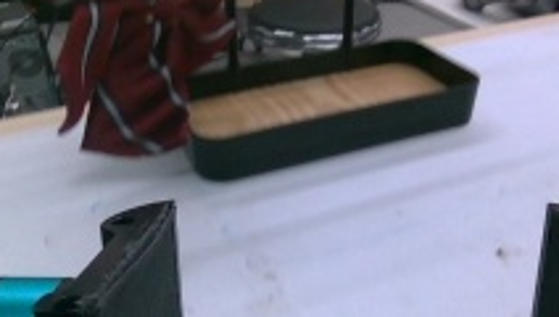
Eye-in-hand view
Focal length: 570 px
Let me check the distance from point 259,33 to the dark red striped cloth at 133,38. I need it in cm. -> 98.5 centimetres
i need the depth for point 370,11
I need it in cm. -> 134.1 centimetres
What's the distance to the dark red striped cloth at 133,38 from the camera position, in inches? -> 12.5 inches
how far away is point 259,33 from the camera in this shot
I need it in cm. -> 128.0 centimetres
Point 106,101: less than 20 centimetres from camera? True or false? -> false
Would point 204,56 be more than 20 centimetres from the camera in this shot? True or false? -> true
